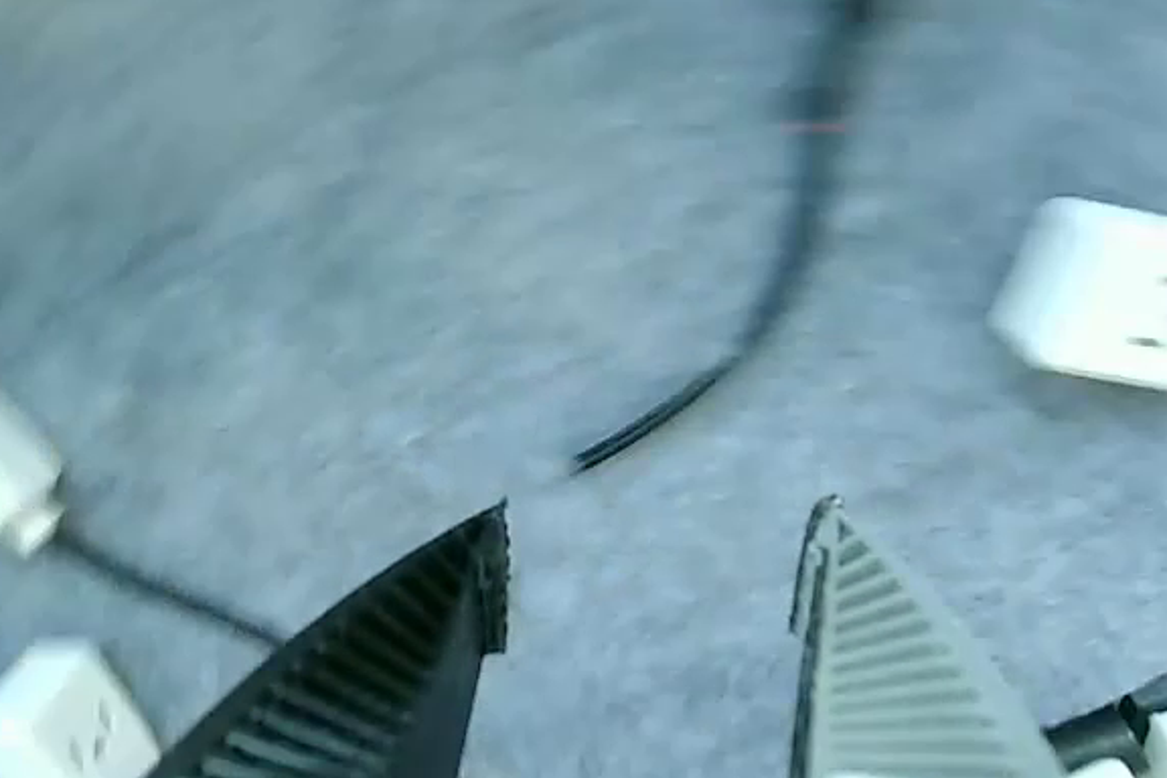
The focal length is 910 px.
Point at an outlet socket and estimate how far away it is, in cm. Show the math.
Location: (1111, 288)
Edge pixels: (1091, 376), (1120, 207)
Span in pixels = sqrt((1120 - 1091)**2 + (376 - 207)**2) = 171 px
Actual span ~ 3.5 cm
Distance from the camera = focal length * actual span / span in pixels = 910 * 3.5 / 171 = 18.6 cm
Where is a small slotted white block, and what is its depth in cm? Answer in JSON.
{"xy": [55, 724], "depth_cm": 24.0}
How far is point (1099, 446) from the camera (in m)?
0.205
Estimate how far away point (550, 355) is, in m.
0.208
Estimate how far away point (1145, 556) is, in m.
0.215
